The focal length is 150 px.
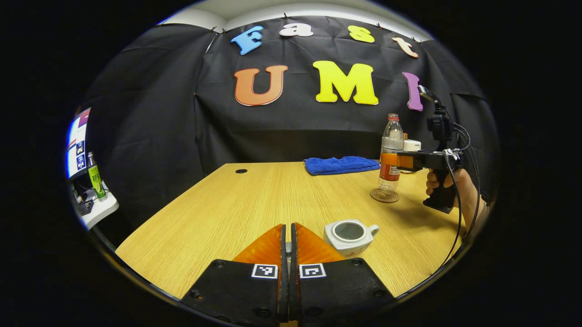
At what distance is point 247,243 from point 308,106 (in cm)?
68.2

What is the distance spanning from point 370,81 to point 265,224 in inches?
34.42

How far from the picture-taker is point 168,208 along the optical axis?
276 mm

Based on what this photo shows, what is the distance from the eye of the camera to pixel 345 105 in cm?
63.5

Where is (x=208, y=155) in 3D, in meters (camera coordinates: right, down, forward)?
(-0.471, -0.075, 0.757)

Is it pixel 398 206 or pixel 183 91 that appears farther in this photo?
pixel 183 91

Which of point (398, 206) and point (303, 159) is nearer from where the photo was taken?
point (398, 206)

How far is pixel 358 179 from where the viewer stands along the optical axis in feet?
1.578

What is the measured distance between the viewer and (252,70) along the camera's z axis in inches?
24.90

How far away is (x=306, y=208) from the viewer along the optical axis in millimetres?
326

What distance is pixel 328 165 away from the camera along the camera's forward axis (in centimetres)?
55.8

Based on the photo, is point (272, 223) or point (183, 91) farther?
point (183, 91)

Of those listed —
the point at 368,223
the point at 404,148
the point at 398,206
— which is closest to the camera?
the point at 368,223

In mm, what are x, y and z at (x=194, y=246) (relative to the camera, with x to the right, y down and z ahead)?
(-165, 159, 176)

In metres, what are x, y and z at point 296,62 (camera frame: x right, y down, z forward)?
(0.040, -0.650, 0.605)

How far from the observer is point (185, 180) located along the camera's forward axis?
66.1 cm

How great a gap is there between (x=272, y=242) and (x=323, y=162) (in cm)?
54.1

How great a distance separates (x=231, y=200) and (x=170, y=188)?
51.7 centimetres

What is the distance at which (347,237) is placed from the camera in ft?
0.573

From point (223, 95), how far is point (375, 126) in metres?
0.843

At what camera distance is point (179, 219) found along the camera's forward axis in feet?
0.795

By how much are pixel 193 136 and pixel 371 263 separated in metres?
0.942

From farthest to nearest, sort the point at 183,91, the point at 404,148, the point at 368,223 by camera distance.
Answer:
1. the point at 183,91
2. the point at 404,148
3. the point at 368,223
